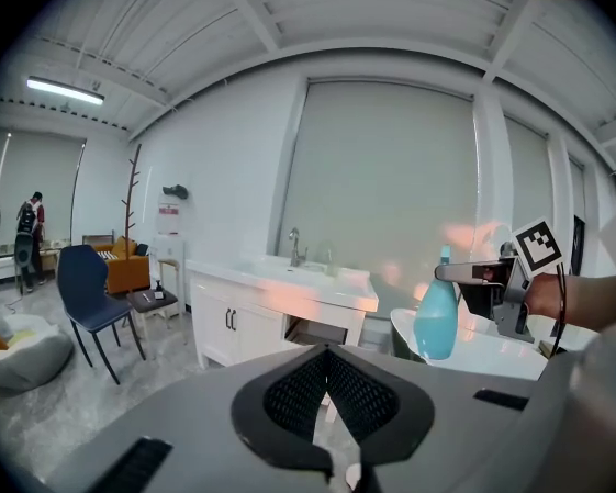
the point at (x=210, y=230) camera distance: 1.46 meters
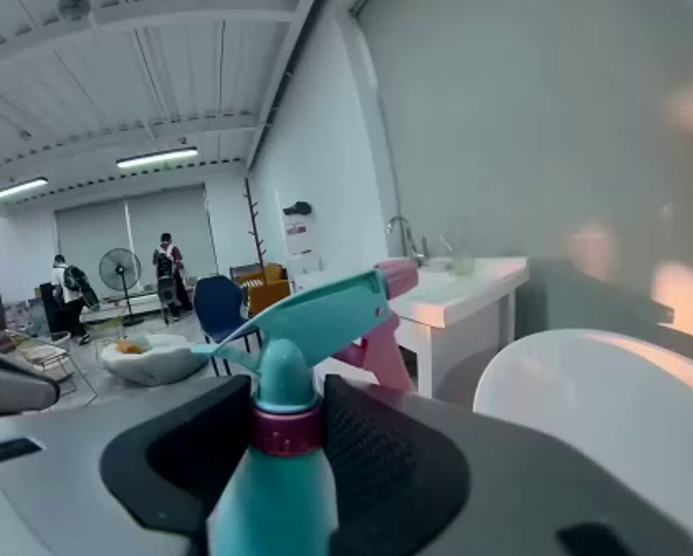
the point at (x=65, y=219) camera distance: 2.89 meters
